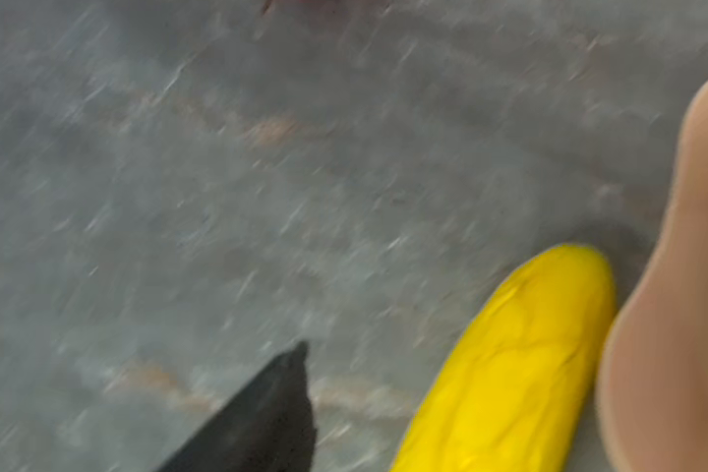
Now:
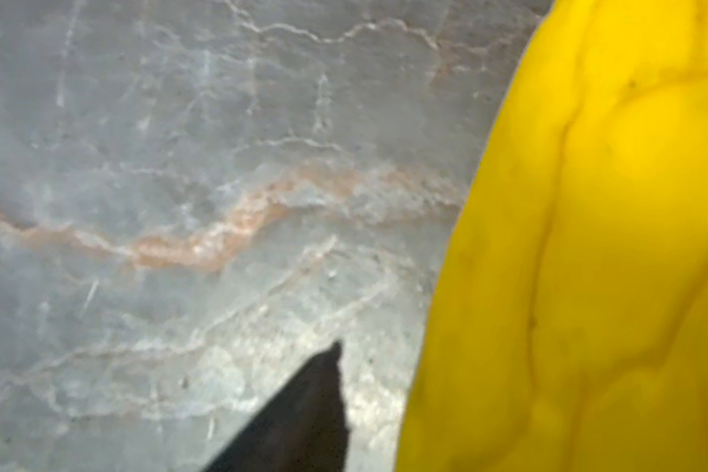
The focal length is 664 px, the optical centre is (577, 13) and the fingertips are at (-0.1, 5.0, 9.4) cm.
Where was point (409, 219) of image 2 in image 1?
[390, 420]
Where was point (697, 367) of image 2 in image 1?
[506, 459]
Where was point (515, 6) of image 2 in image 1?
[464, 312]
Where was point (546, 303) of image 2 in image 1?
[452, 427]
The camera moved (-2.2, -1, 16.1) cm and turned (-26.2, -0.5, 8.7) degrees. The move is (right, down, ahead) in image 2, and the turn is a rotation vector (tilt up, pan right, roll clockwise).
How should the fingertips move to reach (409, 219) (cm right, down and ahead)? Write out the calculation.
In image 1: (390, 420)
Lens distortion: small, but non-square pixels can throw off triangulation
Depth ≈ 12.8 cm
Right of the camera ≈ -3.2 cm
Down from the camera ≈ 3.7 cm
Offset = (right, down, depth) - fingertips = (-3.2, 3.7, 12.8) - (-0.1, 5.0, 9.4) = (-3.1, -1.3, 3.4) cm
Would the fingertips close on that exact spot? no
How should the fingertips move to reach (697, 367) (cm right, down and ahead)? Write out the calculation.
In image 1: (506, 459)
Lens distortion: small, but non-square pixels can throw off triangulation
Depth ≈ 7.5 cm
Right of the camera ≈ 1.4 cm
Down from the camera ≈ 3.7 cm
Offset = (right, down, depth) - fingertips = (1.4, 3.7, 7.5) - (-0.1, 5.0, 9.4) = (1.5, -1.3, -1.9) cm
Would the fingertips close on that exact spot? no
